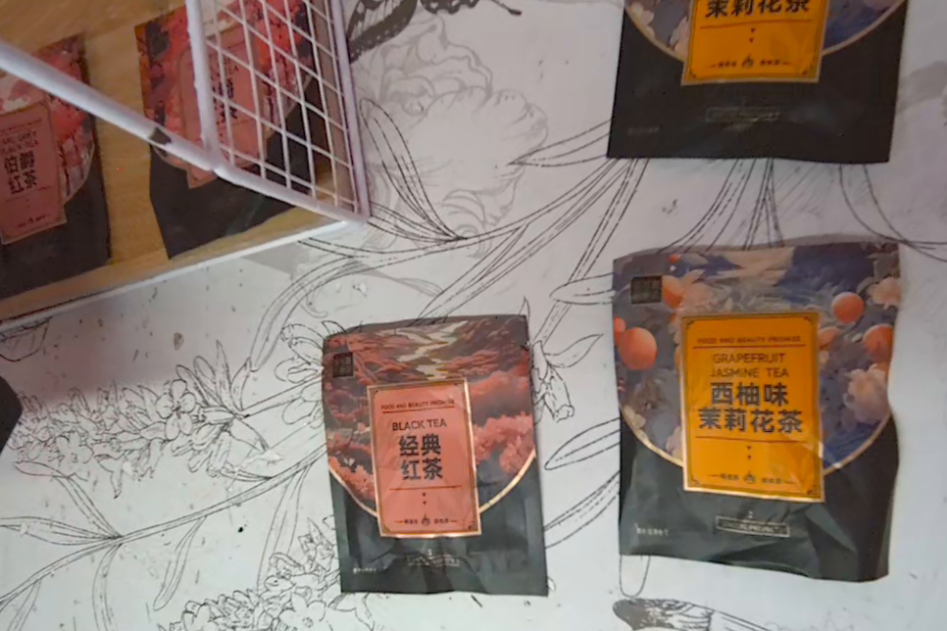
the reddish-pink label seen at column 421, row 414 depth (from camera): 232 mm
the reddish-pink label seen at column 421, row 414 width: 36 mm
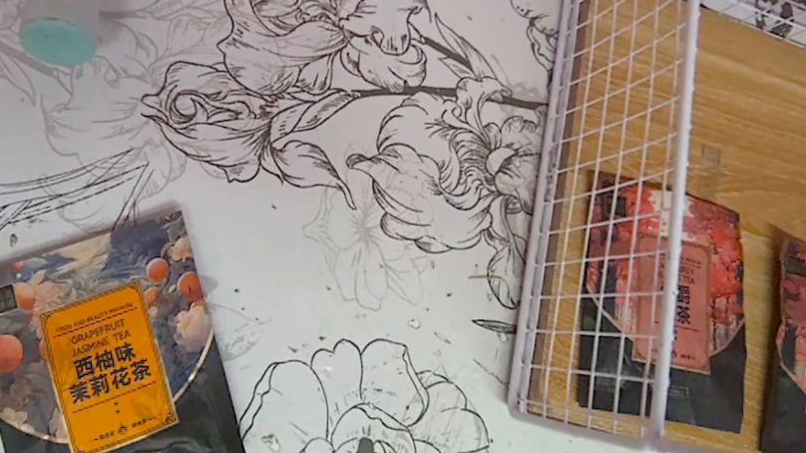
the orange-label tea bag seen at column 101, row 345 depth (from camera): 240 mm
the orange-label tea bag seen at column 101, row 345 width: 37 mm
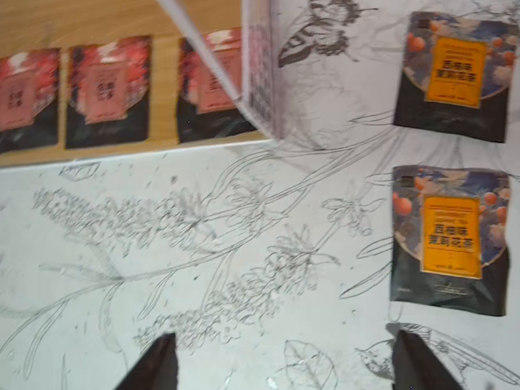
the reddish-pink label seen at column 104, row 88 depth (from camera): 326 mm
